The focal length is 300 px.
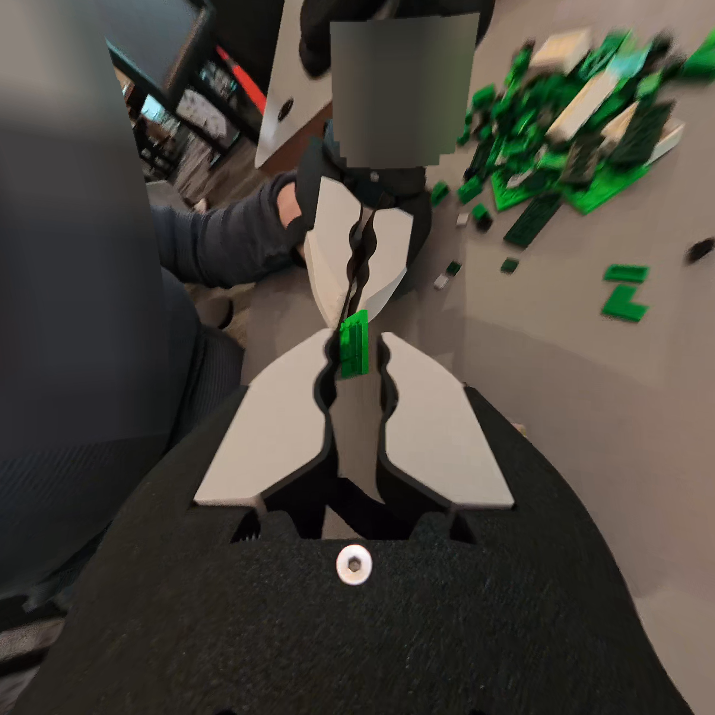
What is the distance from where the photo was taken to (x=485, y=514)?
0.200 feet

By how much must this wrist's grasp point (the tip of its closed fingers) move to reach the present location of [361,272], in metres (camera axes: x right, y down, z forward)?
(0.002, -0.040, 0.033)

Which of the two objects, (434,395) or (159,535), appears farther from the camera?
(434,395)

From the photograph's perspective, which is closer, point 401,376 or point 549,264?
point 401,376

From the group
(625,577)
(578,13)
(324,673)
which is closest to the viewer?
(324,673)

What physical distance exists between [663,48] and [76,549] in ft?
1.730

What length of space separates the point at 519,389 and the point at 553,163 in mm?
141

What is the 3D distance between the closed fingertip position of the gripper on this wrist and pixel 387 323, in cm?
11.0

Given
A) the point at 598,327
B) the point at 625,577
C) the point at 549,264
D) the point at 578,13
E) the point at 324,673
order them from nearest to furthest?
the point at 324,673
the point at 625,577
the point at 598,327
the point at 549,264
the point at 578,13

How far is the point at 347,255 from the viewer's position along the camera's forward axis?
0.551 ft

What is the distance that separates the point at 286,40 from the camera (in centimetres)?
51.6

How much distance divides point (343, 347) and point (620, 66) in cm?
23.0

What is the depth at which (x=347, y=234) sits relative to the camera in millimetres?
172

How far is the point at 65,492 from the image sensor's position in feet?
0.721

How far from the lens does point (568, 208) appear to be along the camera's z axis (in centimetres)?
18.5

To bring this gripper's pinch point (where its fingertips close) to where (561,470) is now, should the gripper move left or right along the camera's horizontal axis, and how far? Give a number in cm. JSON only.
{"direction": "right", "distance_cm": 10.4}

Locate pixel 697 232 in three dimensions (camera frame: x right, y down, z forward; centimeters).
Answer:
(16.5, -6.1, 14.5)

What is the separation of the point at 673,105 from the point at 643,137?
1.9 centimetres

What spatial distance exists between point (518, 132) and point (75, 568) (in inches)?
19.11

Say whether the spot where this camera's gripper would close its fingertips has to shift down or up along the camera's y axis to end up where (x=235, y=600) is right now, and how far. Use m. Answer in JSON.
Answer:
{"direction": "down", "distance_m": 0.046}

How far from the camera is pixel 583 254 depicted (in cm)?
17.4

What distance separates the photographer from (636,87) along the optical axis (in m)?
0.169

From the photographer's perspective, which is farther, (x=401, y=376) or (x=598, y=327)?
(x=598, y=327)

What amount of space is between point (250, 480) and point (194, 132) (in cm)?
347.5

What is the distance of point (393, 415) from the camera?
8.3 cm

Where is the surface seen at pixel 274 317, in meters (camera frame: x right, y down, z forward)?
(-0.099, -0.047, 0.358)

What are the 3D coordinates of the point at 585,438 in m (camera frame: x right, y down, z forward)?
(0.114, 0.041, 0.151)
